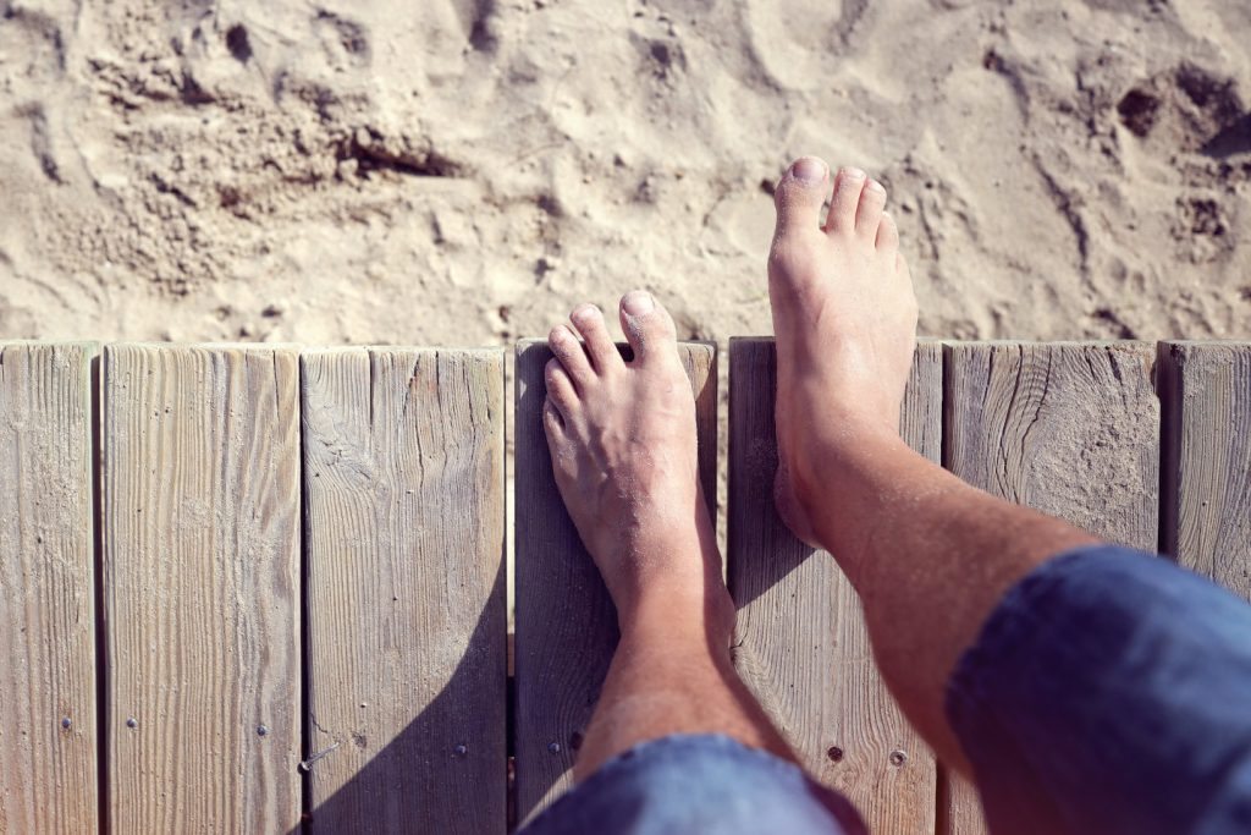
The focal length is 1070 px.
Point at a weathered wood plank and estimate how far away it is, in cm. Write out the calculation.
Location: (567, 588)
Endpoints: (522, 818), (683, 345)
Span in pixels = sqrt((683 - 522)**2 + (818 - 345)**2) = 500 px
Physical span ~ 33.0 cm
Depth = focal length * physical span / span in pixels = 1070 * 33.0 / 500 = 70.6 cm
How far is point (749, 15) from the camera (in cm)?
93.6
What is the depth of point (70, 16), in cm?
93.3
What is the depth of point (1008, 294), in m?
0.933
